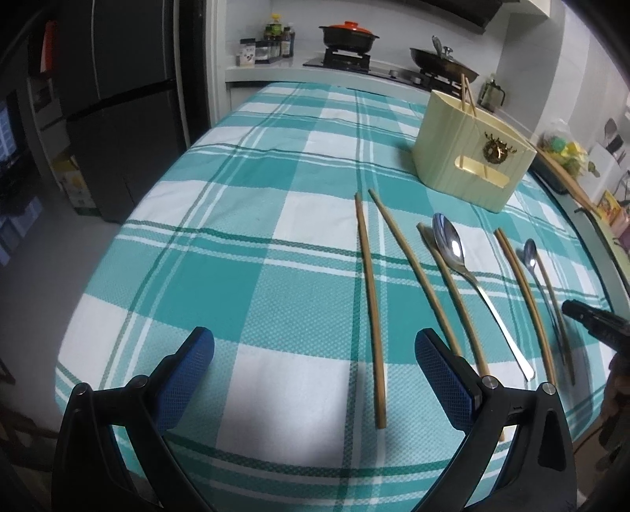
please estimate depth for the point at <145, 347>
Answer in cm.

Around 13.9 centimeters.

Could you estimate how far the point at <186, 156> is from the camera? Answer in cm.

Around 30.0 centimeters.

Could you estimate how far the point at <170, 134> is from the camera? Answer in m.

Around 0.713 meters.

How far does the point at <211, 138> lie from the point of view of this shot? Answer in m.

Around 0.338 meters.

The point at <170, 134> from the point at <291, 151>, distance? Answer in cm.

Around 71.7 centimeters.

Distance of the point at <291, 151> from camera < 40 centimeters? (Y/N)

Y.

